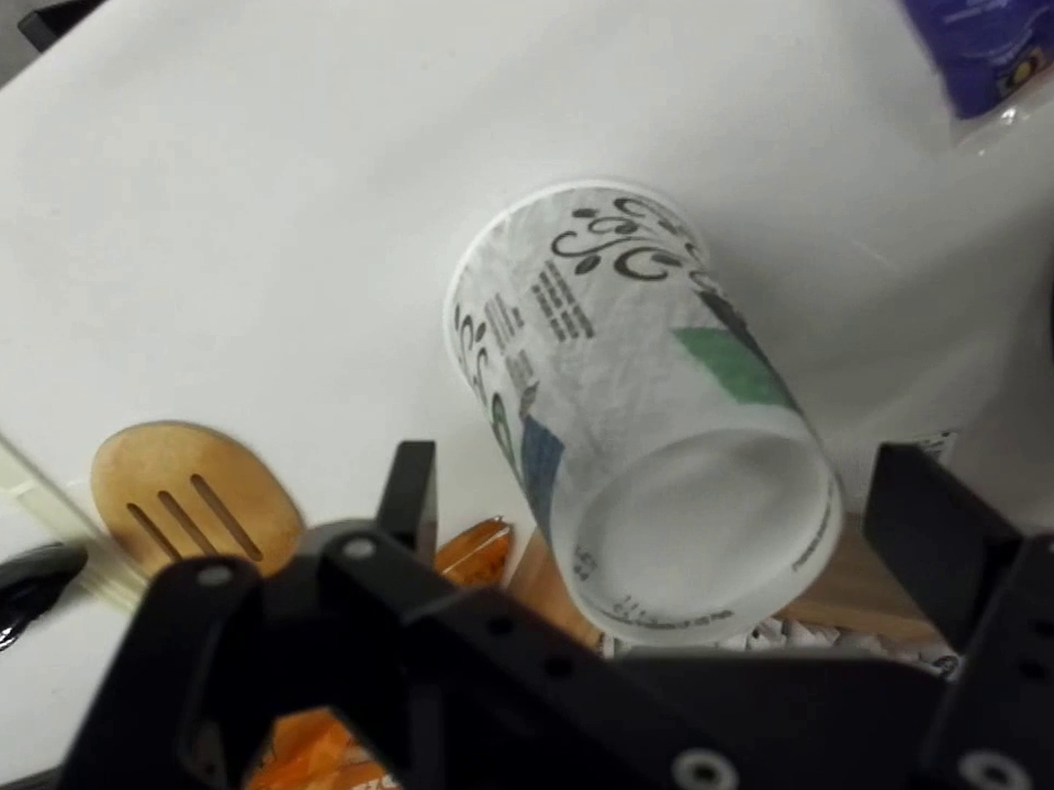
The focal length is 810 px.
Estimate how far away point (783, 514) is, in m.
0.17
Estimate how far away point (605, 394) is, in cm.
17.6
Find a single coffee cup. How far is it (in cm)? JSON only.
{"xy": [634, 385], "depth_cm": 17.3}
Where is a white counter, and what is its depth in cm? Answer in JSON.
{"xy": [227, 275], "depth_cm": 23.8}
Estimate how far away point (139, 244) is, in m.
0.23
